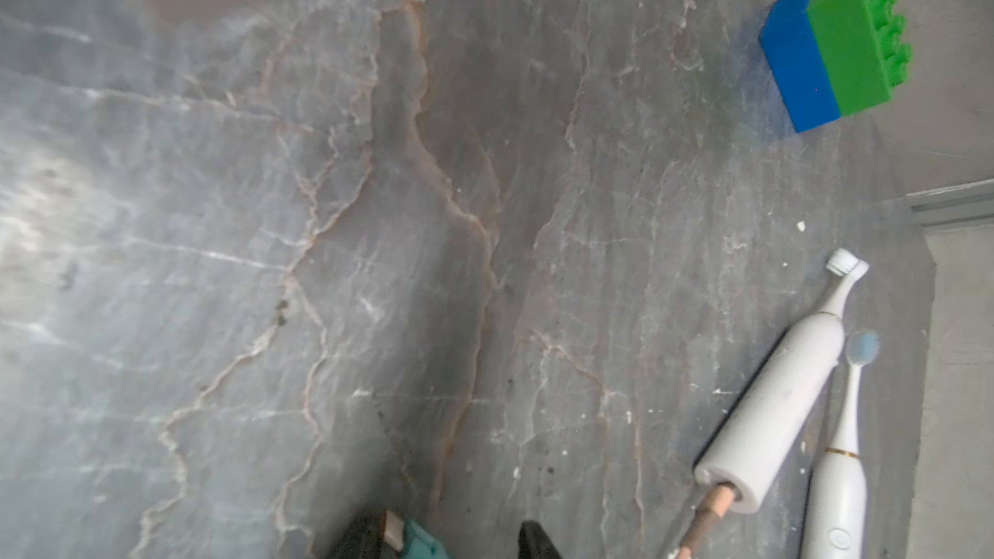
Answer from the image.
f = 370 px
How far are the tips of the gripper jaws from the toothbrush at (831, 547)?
25.8 centimetres

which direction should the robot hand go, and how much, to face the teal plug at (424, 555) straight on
left 0.8 centimetres / down 0.6 centimetres

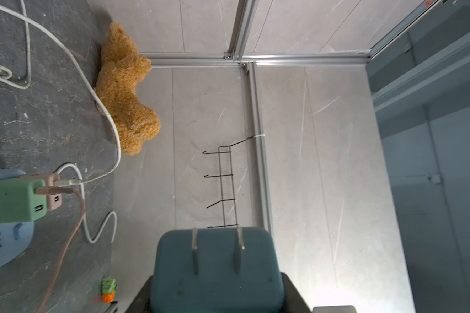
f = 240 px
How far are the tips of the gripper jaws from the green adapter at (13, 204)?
25.4 centimetres

